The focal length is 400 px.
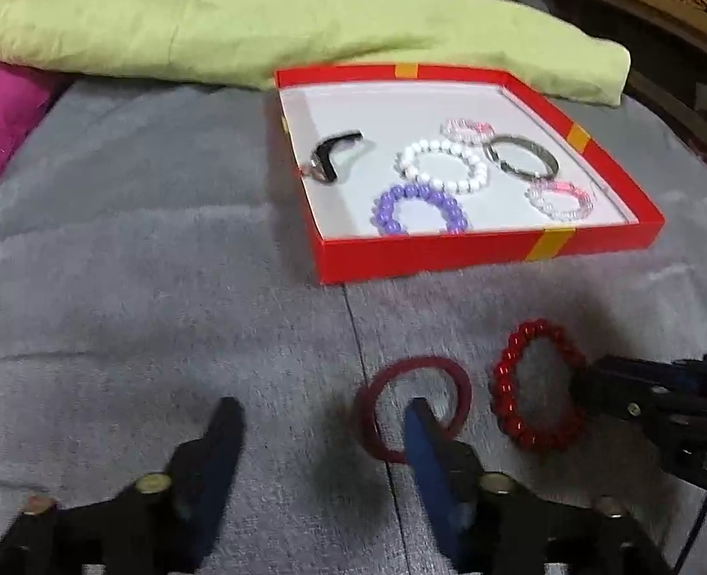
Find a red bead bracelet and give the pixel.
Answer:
(503, 386)

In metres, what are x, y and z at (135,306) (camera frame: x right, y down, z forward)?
(-0.116, 0.009, 0.191)

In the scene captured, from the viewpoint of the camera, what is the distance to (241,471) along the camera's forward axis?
0.143m

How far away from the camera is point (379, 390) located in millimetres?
171

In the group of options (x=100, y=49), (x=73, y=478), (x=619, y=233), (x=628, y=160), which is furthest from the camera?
(x=628, y=160)

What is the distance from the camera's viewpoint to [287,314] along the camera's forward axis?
0.195m

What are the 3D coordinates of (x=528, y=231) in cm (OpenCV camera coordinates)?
(9.7, -3.1, 20.6)

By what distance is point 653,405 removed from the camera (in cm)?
12.0

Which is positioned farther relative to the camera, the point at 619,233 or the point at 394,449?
the point at 619,233

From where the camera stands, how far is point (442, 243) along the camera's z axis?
0.201 m

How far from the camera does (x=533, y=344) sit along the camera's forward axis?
7.54 inches

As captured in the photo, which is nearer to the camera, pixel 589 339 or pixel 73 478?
pixel 73 478

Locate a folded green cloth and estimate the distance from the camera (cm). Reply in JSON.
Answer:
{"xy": [255, 27], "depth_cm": 34.1}

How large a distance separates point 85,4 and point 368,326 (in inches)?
16.95

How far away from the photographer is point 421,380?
0.176m

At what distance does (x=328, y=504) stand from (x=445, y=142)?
0.264 metres

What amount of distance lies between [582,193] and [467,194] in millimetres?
106

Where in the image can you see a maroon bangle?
[415, 361]

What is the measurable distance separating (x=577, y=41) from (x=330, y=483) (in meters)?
0.623

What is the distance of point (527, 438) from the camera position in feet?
0.512

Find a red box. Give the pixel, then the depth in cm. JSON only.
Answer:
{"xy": [451, 256], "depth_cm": 21.1}
